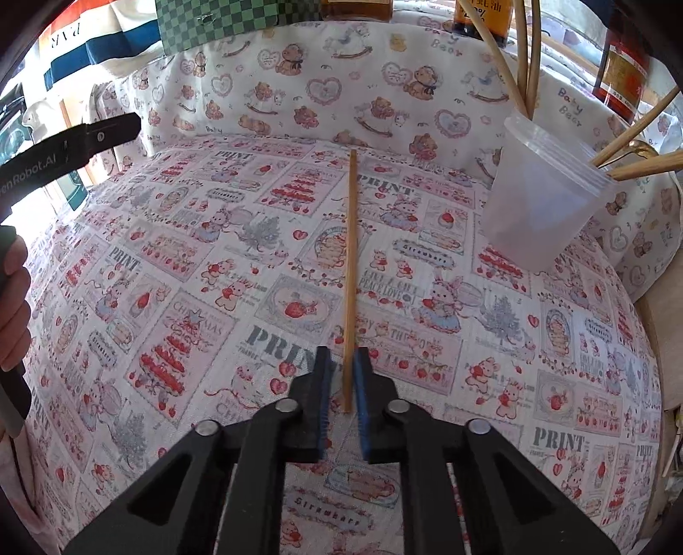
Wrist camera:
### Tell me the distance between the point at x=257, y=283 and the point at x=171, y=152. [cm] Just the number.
29.5

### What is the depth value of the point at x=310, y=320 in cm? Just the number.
14.5

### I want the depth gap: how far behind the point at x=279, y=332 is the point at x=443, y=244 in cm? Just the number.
4.1

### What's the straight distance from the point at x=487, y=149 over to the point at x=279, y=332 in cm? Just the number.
25.5

